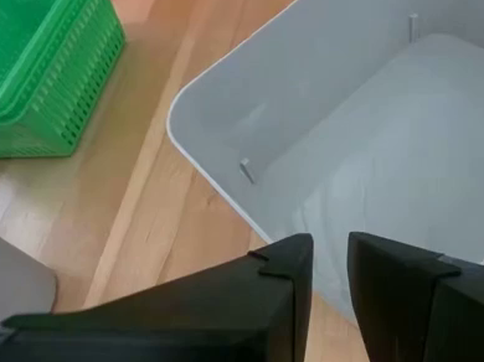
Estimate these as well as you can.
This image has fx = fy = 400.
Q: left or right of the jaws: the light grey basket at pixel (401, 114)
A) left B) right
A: B
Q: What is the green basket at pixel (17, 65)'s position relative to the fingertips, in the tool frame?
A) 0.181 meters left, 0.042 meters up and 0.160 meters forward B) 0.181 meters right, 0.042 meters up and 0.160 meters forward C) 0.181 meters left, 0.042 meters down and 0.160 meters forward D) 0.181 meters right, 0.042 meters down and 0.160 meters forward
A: A
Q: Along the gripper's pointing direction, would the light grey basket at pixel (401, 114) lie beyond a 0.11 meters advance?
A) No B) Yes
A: B
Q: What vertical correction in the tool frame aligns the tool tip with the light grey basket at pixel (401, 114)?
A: 0.012 meters up
